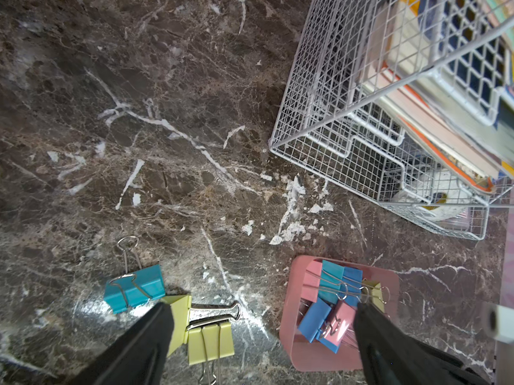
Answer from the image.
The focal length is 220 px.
- If the robot finishes with the blue clip at (134, 287) and moves on to the pink clip at (341, 318), is its sideways motion in the image to the right or left?
- right
- If this photo were flipped horizontally, left to right, would the blue clip at (134, 287) be on the left or right side of the pink clip at (341, 318)?
- right
